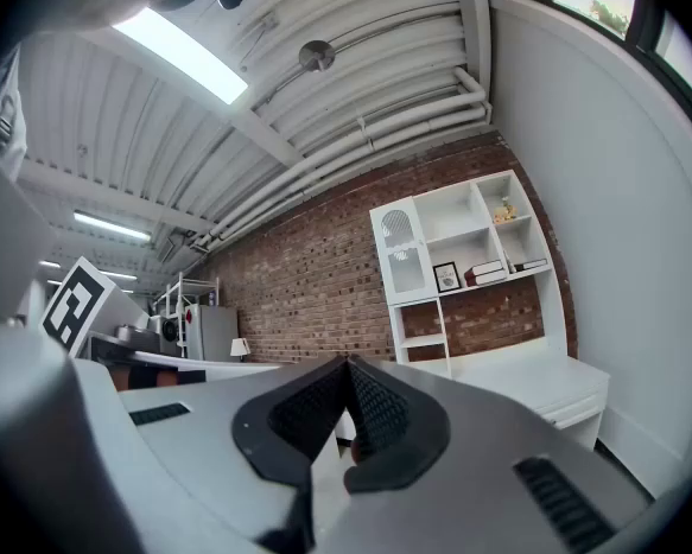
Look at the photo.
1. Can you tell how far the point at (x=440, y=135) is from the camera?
approximately 113.8 centimeters
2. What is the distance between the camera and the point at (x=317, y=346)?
approximately 163.2 centimeters
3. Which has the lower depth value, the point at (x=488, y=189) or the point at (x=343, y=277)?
the point at (x=488, y=189)
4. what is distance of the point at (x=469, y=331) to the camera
approximately 107.9 centimeters
